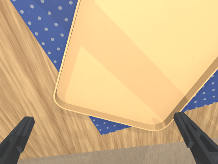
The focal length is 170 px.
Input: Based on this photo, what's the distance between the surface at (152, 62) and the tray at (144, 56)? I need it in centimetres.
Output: 1.5 cm.
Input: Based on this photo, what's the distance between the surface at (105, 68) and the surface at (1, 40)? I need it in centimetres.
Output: 14.8 cm.
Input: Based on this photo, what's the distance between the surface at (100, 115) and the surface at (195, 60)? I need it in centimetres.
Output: 17.2 cm.
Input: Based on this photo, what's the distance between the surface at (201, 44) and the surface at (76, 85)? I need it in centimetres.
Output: 19.0 cm.
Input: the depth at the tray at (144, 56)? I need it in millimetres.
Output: 245 mm.
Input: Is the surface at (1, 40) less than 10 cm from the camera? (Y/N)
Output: N.
